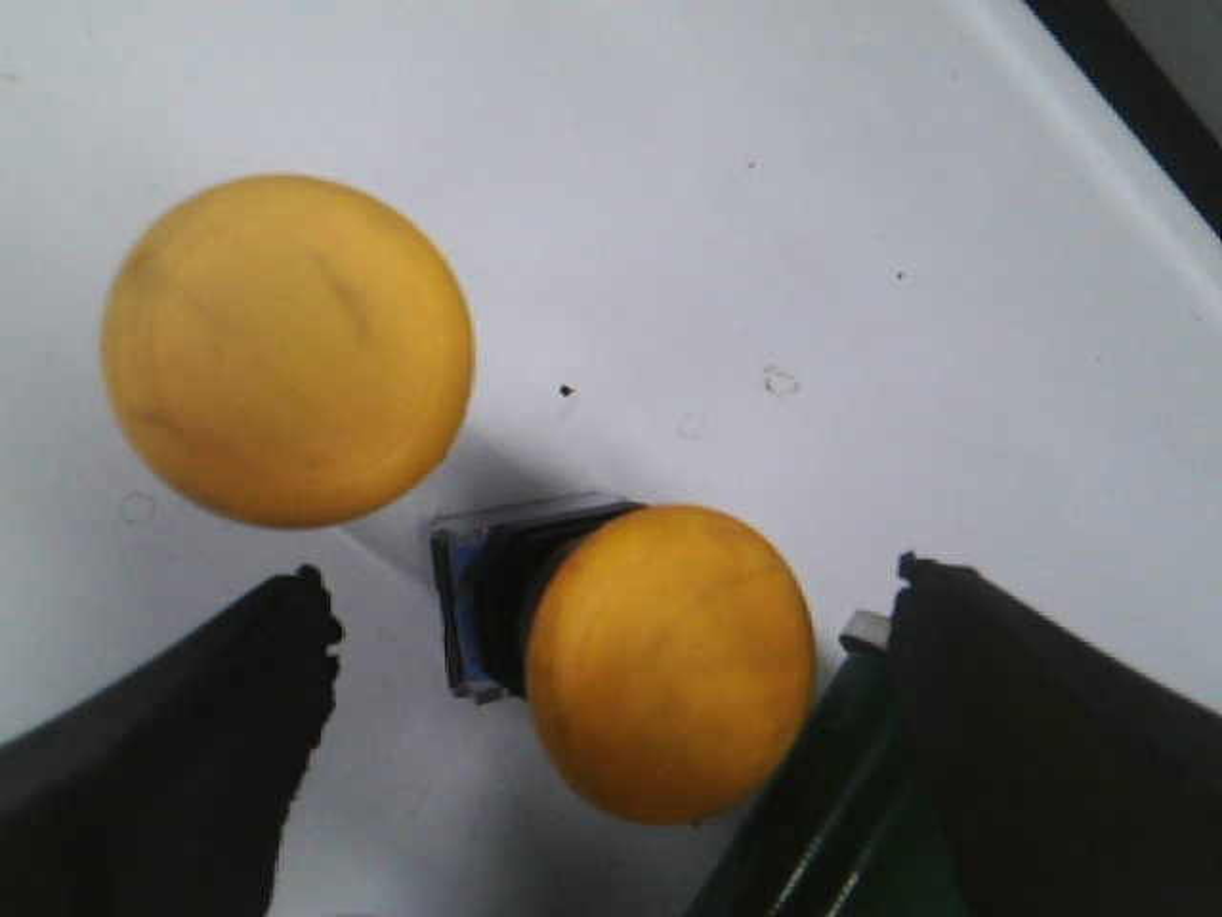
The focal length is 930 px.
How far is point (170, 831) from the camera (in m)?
0.08
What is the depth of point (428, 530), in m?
0.18
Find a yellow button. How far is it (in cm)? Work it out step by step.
Position in the image: (291, 348)
Opposite edges: (288, 176), (288, 526)
Size in pixels = 526 − 176 = 350 px
Actual size ≈ 3.8 cm
Distance from the camera = focal length × actual size ÷ size in pixels = 930 × 3.8 ÷ 350 = 10.1 cm
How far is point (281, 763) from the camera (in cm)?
10.0
